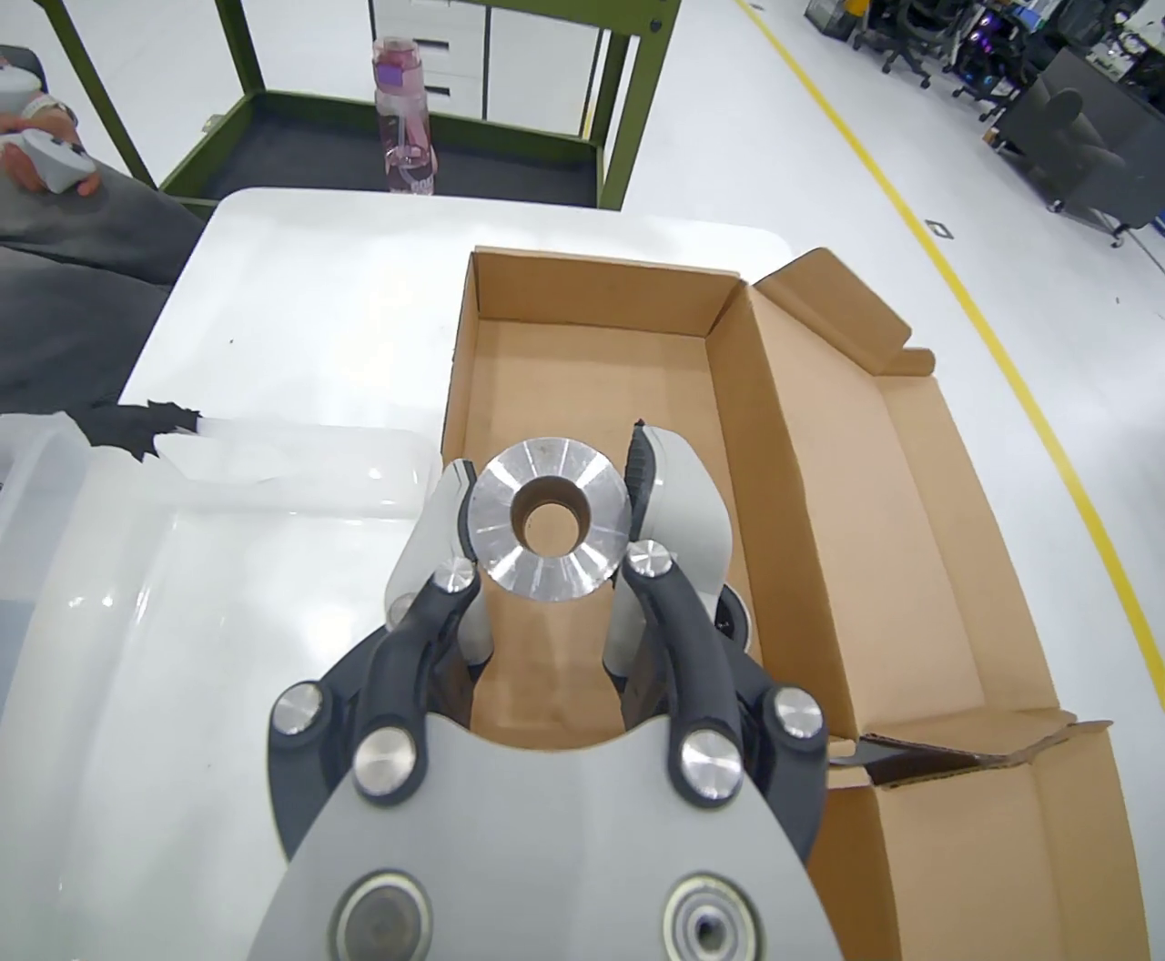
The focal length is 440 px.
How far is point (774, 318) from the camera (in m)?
0.339
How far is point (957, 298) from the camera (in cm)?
155.7
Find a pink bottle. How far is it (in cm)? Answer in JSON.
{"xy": [405, 118], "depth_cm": 61.8}
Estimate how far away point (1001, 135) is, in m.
2.447
